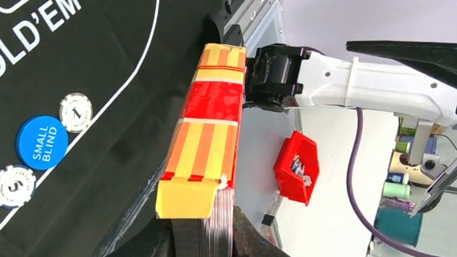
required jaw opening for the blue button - 4.8 cm
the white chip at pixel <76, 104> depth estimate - 34.5 cm
